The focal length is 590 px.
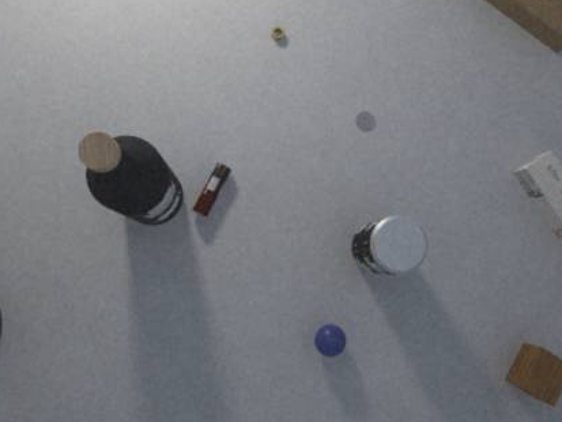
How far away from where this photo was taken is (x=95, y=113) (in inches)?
30.51

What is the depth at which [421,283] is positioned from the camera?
2.563ft

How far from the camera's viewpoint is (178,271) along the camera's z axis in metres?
0.763

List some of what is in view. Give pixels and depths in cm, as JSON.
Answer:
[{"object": "battery", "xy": [211, 189], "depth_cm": 75.4}, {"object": "ball", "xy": [329, 341], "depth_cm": 72.8}]

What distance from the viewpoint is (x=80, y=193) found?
0.764 meters

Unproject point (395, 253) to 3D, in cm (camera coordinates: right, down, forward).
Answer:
(12.7, 4.7, 65.9)

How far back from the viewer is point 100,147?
0.471 metres

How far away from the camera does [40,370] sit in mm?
741

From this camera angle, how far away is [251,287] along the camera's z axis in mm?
767

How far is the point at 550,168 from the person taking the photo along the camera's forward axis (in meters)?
0.768

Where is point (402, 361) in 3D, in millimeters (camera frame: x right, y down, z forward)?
(156, 192, 770)
